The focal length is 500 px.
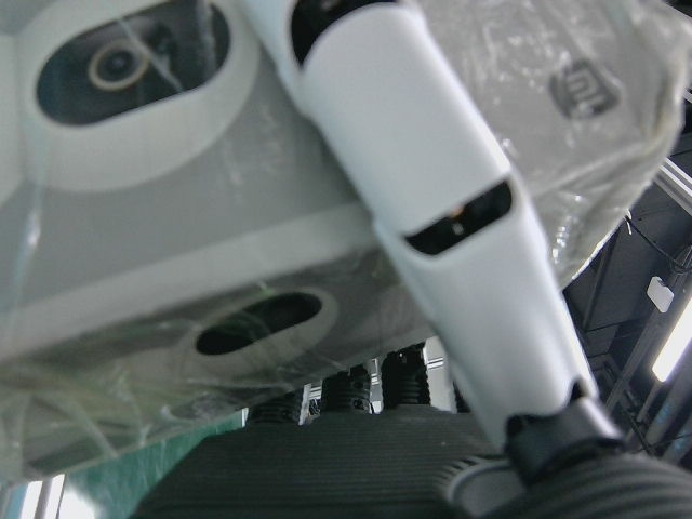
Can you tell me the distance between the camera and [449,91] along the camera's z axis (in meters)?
0.072

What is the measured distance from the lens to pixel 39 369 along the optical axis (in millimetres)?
92

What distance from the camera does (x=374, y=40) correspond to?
2.84 inches

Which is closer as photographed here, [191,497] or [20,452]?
[191,497]

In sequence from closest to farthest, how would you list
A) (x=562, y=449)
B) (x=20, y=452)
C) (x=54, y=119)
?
1. (x=562, y=449)
2. (x=54, y=119)
3. (x=20, y=452)

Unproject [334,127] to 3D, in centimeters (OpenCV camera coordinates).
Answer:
(-0.2, -2.0, 7.3)

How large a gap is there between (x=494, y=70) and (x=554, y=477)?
0.067 m

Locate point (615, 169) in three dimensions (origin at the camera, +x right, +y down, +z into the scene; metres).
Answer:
(0.048, -0.017, 0.090)

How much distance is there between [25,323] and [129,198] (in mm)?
28

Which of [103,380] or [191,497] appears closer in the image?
[191,497]

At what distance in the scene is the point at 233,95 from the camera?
0.089 m

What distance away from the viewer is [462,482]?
0.248 ft

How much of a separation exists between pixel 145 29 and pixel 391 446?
9.1cm

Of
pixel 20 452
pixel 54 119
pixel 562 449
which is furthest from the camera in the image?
pixel 20 452

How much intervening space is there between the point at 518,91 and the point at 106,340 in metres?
0.086

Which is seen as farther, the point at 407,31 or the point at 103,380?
the point at 103,380

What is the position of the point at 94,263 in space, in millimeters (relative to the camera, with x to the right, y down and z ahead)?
(-43, 0, 86)

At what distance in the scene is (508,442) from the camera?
75 mm

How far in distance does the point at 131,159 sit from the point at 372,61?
4.6cm

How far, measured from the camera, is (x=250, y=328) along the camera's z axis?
0.102 meters

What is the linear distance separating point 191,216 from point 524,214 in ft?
0.177

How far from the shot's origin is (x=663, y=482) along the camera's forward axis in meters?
0.063

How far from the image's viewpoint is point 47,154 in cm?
9.0
